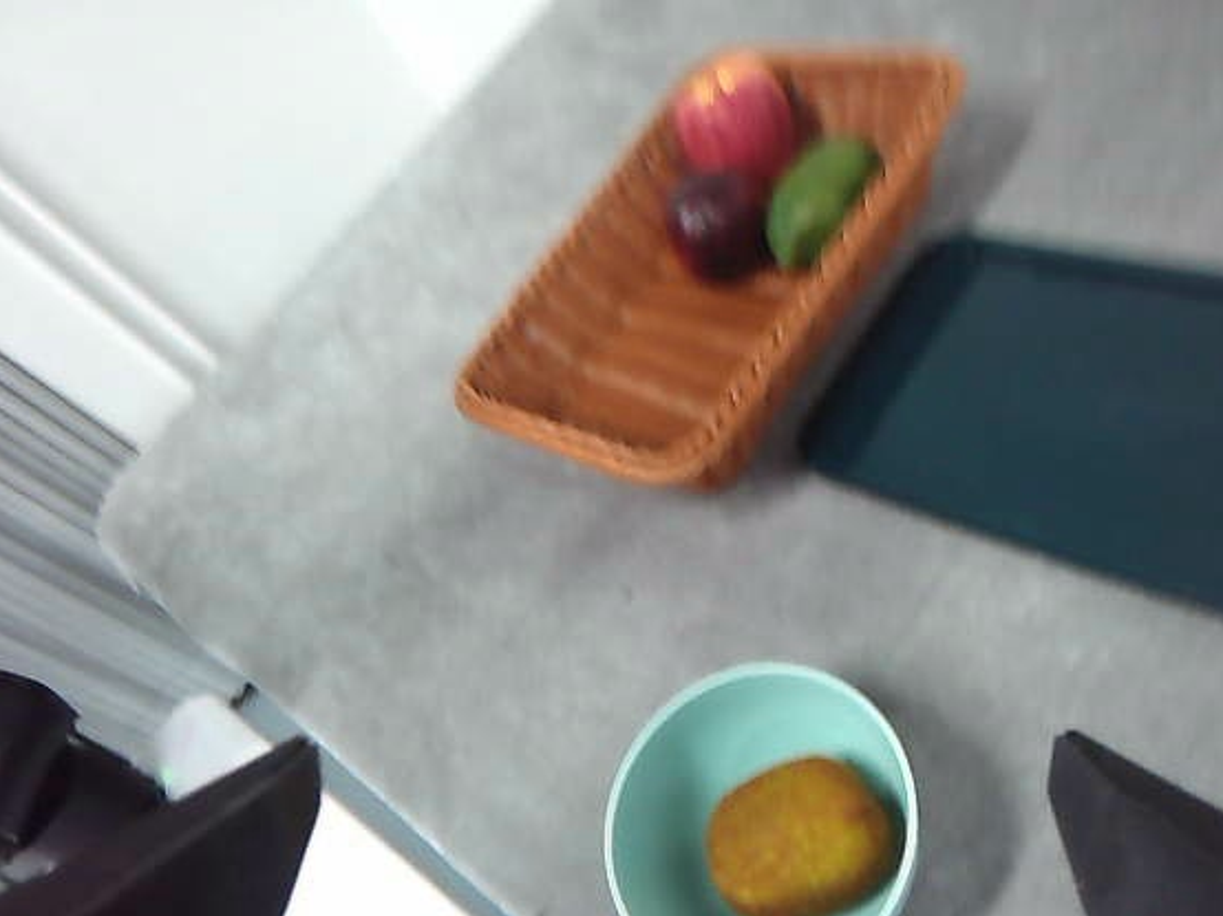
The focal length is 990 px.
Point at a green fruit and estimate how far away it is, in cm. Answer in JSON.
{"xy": [811, 199], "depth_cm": 51.5}
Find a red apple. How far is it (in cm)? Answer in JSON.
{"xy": [734, 115], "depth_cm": 55.9}
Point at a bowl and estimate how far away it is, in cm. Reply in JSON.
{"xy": [758, 716], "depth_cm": 39.8}
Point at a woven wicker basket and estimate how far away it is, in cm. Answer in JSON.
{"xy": [650, 374], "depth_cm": 57.2}
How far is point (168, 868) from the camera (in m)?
0.09
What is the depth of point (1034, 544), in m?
0.42
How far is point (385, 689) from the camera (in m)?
0.55
